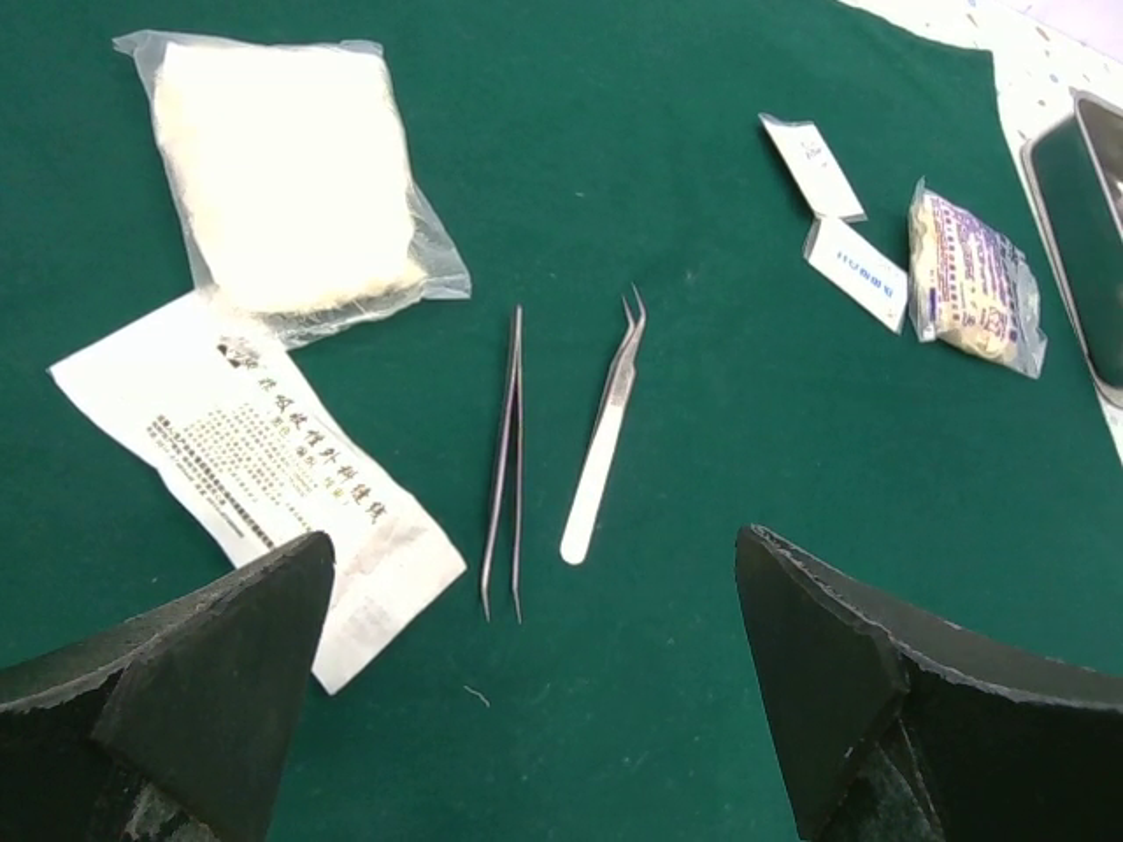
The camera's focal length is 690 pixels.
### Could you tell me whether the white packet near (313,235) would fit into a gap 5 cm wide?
No

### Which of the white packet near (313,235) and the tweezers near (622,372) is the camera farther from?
tweezers

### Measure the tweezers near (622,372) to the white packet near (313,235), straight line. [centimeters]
12.8

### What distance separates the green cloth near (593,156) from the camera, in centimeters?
32.3

